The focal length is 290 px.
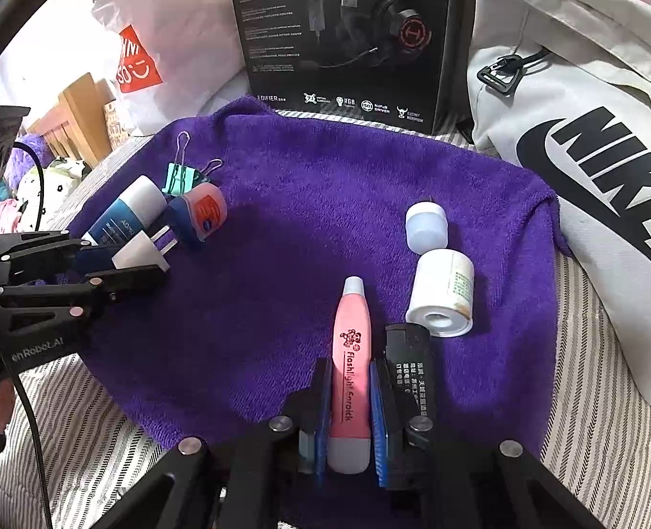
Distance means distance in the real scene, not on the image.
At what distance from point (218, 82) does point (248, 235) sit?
0.23m

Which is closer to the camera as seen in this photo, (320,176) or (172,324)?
(172,324)

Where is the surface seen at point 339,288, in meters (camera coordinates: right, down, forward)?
(0.007, 0.012, 0.151)

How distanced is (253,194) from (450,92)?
0.655 ft

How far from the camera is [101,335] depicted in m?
0.15

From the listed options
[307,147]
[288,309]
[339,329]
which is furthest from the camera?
[307,147]

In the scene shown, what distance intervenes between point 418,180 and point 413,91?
0.11 metres

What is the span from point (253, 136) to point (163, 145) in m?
0.10

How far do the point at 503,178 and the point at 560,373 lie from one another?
4.70 inches

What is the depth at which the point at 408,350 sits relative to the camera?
11.6 cm

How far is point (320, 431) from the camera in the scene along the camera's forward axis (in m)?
0.07

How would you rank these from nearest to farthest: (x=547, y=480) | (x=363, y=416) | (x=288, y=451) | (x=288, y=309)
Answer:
(x=547, y=480) < (x=288, y=451) < (x=363, y=416) < (x=288, y=309)

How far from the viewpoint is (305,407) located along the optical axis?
0.266 ft

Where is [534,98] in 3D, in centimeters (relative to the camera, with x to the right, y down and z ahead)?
(13.1, -11.4, 13.4)

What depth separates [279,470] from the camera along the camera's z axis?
0.06 meters

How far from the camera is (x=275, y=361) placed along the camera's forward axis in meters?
0.13

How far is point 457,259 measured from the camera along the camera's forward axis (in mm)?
121

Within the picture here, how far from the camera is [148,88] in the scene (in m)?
0.24

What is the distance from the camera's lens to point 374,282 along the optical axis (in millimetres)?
151

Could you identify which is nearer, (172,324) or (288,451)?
(288,451)

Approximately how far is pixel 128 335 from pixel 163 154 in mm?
181

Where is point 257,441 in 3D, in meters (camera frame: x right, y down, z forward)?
(-0.019, 0.046, 0.066)

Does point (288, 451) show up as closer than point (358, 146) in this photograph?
Yes
